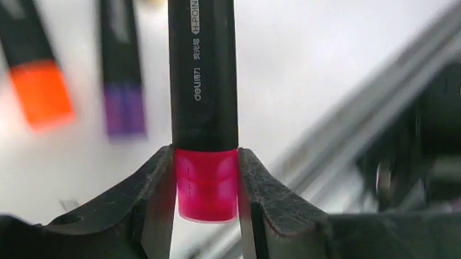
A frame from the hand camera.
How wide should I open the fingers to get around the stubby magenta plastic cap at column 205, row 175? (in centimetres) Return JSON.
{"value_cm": 1.7}
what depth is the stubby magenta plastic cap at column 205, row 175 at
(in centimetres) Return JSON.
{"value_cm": 12.3}
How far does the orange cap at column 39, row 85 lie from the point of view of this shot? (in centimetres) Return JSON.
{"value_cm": 19.4}
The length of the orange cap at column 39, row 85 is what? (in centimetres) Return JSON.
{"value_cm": 3.7}
